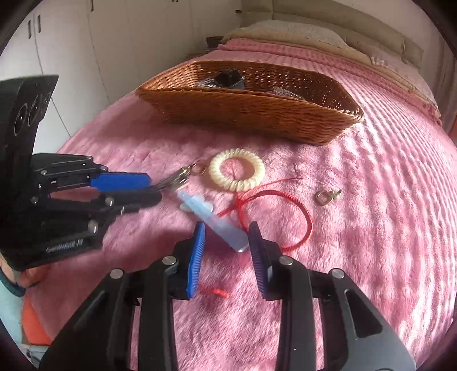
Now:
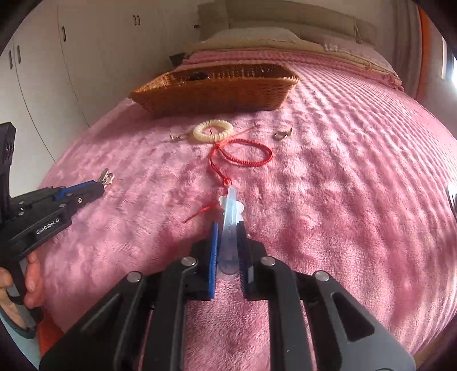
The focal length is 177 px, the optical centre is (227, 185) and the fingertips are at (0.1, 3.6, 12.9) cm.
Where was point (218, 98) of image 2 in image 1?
[252, 117]
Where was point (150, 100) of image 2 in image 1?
[162, 102]
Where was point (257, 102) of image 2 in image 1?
[302, 132]
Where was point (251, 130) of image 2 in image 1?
[288, 181]
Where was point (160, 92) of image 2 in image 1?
[176, 95]
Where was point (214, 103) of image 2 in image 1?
[246, 122]
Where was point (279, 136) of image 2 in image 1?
[322, 198]
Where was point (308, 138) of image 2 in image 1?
[356, 208]
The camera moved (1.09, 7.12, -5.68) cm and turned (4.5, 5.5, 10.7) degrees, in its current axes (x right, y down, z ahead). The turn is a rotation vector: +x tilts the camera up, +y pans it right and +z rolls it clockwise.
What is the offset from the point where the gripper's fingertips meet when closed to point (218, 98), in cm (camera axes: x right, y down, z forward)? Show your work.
Same point in image 1: (252, 117)
Lens distortion: too large to triangulate
Estimated depth ≈ 24.7 cm
Right of the camera ≈ -1.5 cm
Down from the camera ≈ -13.4 cm
From the fingertips = (right, down, depth) - fingertips = (-1.5, -13.4, 24.7) - (0.1, 3.6, 12.9) = (-1.6, -17.0, 11.8) cm
Would closing now pinch that exact spot? no
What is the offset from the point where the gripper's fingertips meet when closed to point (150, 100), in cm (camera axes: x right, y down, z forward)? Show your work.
Same point in image 1: (162, 102)
Lens distortion: too large to triangulate
Estimated depth ≈ 25.0 cm
Right of the camera ≈ -12.9 cm
Down from the camera ≈ -14.2 cm
From the fingertips = (right, down, depth) - fingertips = (-12.9, -14.2, 25.0) - (0.1, 3.6, 12.9) = (-13.0, -17.8, 12.1) cm
Would closing now pinch that exact spot? no
